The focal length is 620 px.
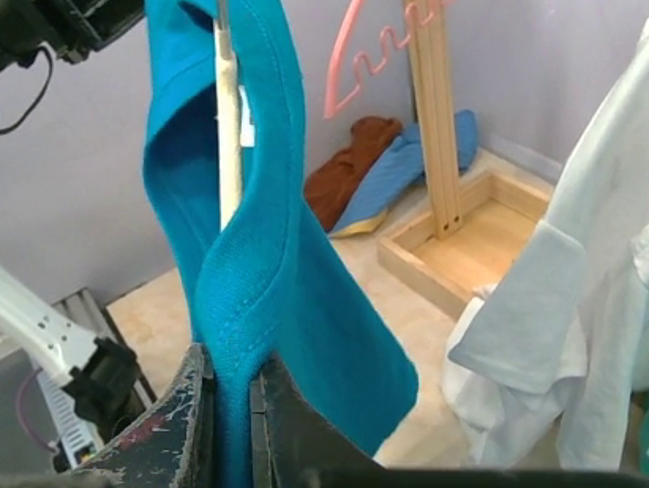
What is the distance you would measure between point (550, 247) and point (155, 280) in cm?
75.3

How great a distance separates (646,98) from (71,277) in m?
0.86

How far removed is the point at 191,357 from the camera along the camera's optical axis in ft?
0.40

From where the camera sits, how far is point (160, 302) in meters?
0.98

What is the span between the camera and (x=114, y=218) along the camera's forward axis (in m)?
0.98

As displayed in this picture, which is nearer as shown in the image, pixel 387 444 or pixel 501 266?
pixel 387 444

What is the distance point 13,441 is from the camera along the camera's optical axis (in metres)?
0.81

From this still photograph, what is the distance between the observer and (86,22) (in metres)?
0.40

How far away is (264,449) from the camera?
0.271 feet

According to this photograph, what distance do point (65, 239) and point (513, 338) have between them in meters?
0.74

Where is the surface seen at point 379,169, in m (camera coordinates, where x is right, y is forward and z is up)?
(0.087, 1.025, 0.120)

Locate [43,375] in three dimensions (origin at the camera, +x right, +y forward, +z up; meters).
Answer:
(-0.425, 0.889, -0.198)

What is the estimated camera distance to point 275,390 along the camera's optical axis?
104 mm

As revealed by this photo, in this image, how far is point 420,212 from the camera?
1.04 meters

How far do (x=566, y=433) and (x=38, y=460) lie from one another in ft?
2.12

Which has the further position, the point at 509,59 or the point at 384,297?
the point at 509,59

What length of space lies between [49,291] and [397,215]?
58.7 centimetres

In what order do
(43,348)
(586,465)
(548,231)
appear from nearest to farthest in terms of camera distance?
(548,231) < (586,465) < (43,348)

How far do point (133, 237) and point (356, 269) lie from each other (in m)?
0.38

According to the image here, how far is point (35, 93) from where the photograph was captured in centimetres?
81.7

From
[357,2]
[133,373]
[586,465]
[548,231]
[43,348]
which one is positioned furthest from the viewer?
[133,373]

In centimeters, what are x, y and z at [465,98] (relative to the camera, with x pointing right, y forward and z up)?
(25.5, 117.9, 26.6)

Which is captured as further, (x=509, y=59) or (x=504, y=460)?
(x=509, y=59)
